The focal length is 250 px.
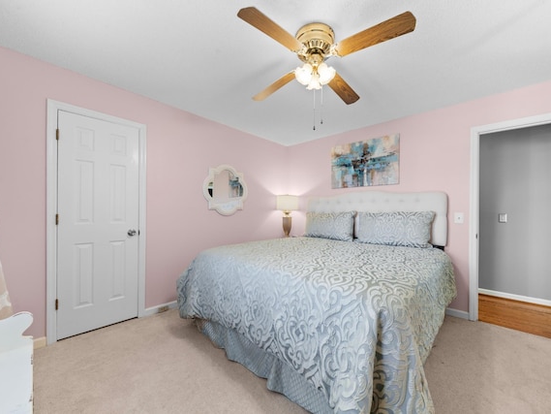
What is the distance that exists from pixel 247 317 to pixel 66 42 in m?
2.31

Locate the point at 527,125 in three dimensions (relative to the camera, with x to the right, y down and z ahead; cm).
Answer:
(237, -76, 222)

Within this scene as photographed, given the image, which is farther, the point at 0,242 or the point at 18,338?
the point at 0,242

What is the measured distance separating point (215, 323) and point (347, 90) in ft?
6.87

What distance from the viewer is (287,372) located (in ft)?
4.85

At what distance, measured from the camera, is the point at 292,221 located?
4.28m

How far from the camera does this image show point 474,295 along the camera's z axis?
8.06 ft

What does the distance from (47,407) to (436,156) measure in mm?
3738

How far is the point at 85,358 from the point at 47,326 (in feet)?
1.68

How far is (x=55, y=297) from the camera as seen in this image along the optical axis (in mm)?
2202

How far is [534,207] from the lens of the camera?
2900 millimetres

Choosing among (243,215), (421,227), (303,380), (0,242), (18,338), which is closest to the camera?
(18,338)

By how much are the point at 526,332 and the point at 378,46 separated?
2819 mm

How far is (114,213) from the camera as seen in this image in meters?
2.52

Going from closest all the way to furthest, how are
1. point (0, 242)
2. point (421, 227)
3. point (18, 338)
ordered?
1. point (18, 338)
2. point (0, 242)
3. point (421, 227)

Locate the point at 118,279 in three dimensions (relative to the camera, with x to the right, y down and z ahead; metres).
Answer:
(-1.53, 0.72, 2.55)

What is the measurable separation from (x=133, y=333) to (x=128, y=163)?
1.60 metres

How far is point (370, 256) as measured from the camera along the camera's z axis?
1.95 meters

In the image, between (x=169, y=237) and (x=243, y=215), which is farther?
(x=243, y=215)

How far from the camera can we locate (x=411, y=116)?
2.92 metres

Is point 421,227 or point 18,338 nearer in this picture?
point 18,338

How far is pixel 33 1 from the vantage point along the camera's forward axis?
1517 millimetres

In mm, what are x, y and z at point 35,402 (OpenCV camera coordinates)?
(-1363, 1117, 1507)
